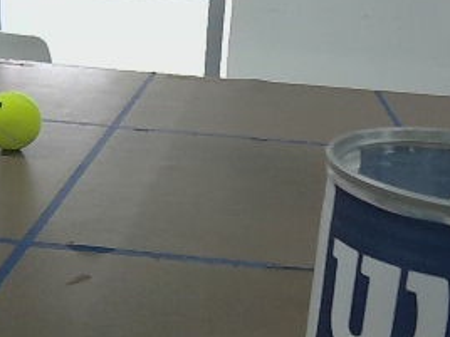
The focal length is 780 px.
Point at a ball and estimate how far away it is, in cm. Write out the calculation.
Location: (10, 119)
Opposite edges: (11, 91), (11, 150)
Span in the image = 150 − 91 = 59 px
True span ≈ 6.2 cm
Depth = focal length × true span / span in the image = 780 × 6.2 / 59 = 82.0 cm
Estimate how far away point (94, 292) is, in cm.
54.1
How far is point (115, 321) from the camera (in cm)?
50.6
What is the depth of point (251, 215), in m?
0.692
